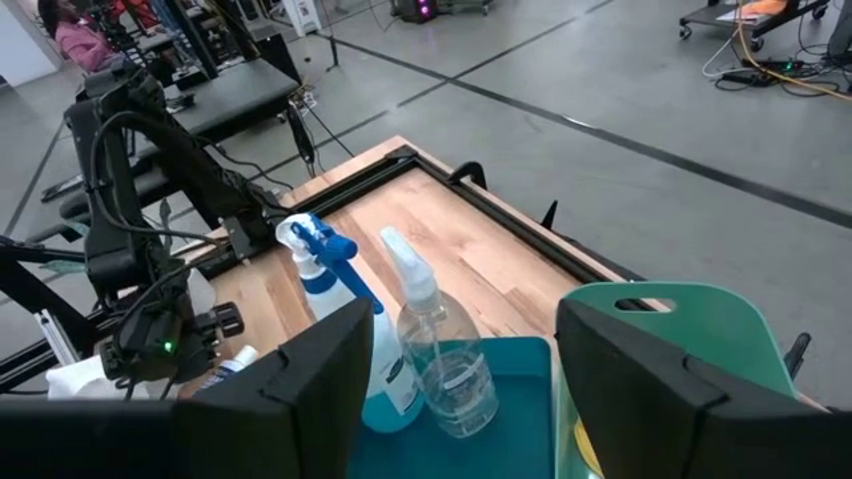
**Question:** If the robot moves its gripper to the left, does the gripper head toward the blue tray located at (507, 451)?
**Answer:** no

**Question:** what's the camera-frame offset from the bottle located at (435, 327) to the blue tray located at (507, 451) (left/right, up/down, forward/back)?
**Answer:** right: 8.2 centimeters / down: 15.4 centimeters / forward: 7.7 centimeters

